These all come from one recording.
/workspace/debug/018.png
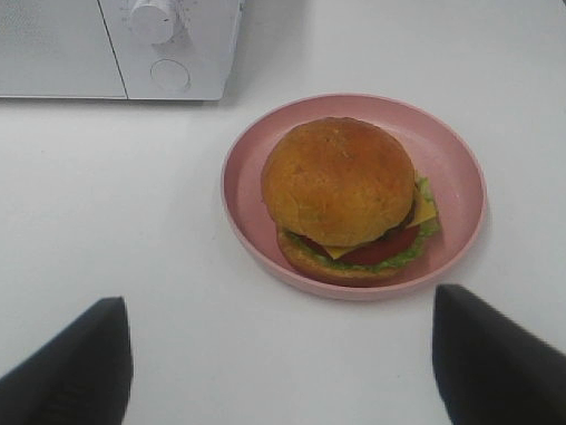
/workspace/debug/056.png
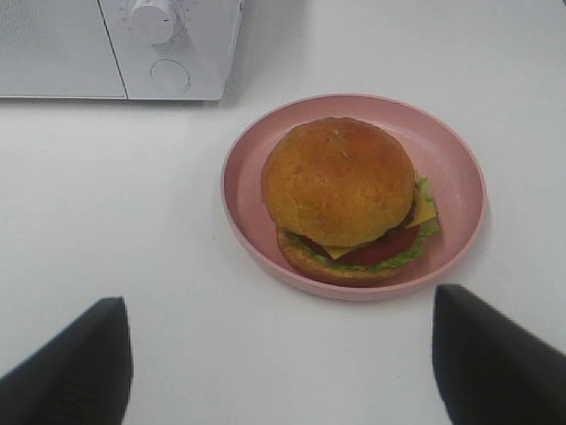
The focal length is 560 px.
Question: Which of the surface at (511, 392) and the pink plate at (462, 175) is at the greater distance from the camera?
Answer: The pink plate at (462, 175).

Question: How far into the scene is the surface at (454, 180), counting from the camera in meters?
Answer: 0.461 m.

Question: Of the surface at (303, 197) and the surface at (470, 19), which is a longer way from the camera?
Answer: The surface at (470, 19).

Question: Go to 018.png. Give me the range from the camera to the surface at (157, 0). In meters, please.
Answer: 0.439 m.

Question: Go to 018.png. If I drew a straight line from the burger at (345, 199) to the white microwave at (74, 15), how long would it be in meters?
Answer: 0.289 m.

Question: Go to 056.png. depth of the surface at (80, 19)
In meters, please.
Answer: 0.465 m.

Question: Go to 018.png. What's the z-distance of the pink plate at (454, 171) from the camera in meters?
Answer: 0.464 m.

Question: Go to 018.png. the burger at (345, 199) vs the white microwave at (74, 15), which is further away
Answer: The white microwave.

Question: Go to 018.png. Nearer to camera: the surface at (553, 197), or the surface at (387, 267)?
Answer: The surface at (387, 267).

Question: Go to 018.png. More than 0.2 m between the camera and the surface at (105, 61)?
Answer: Yes.

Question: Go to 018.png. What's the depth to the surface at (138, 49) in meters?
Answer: 0.486 m.

